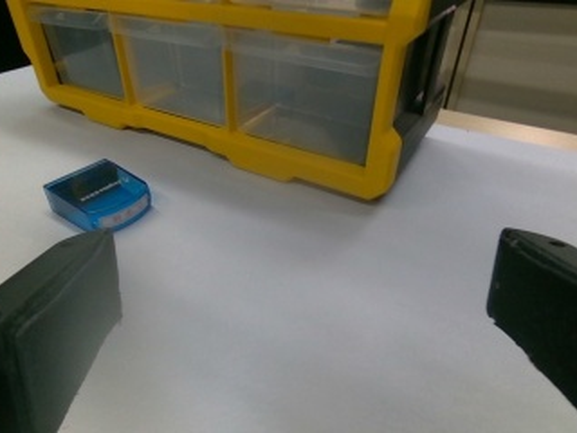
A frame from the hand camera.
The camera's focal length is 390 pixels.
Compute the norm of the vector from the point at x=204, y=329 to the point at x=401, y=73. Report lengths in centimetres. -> roughly 18.3 cm
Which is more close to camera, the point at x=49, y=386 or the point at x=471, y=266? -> That would be the point at x=49, y=386.
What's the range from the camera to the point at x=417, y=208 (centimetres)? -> 28.6 cm or so.
